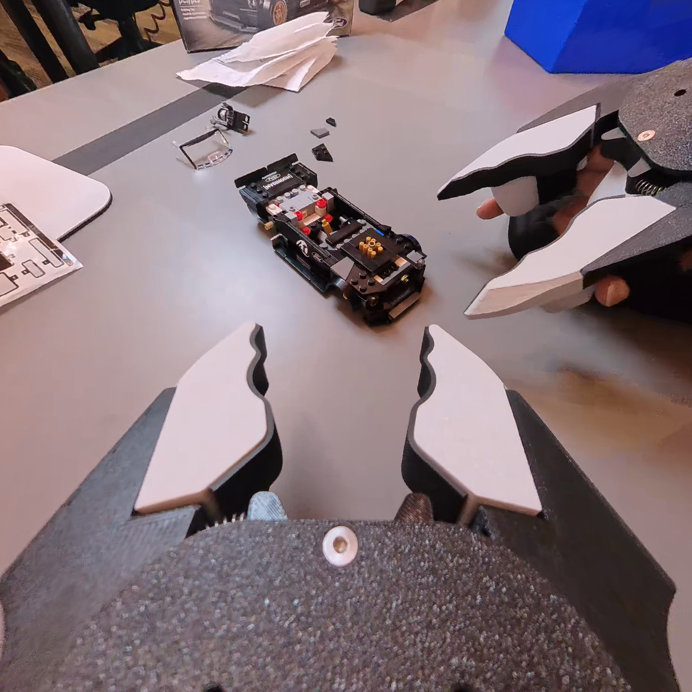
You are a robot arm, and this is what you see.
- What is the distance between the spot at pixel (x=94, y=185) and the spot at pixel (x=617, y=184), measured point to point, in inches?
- 15.8 inches
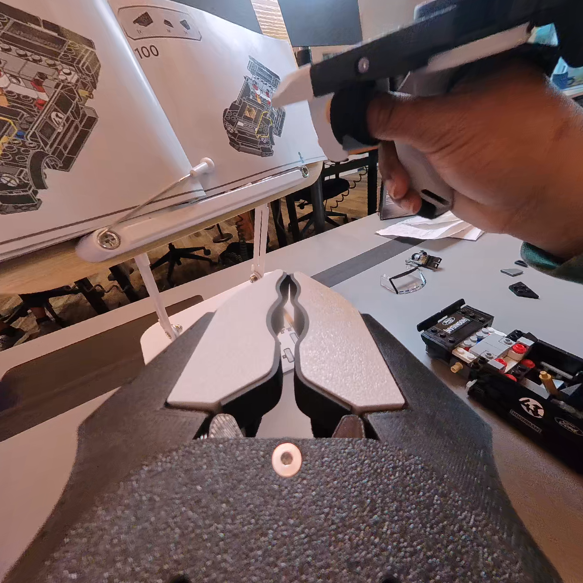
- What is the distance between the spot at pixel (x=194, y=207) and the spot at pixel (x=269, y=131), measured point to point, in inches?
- 4.4 inches
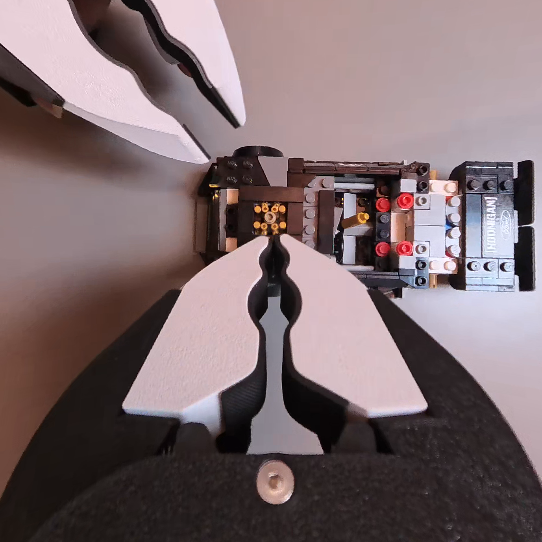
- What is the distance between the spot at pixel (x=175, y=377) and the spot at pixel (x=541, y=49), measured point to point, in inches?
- 10.3 inches
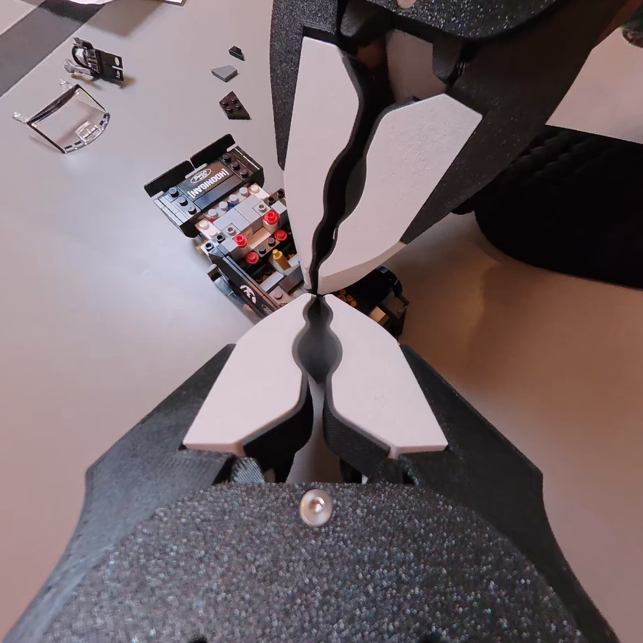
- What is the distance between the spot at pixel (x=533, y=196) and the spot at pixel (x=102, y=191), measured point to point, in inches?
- 12.1 inches
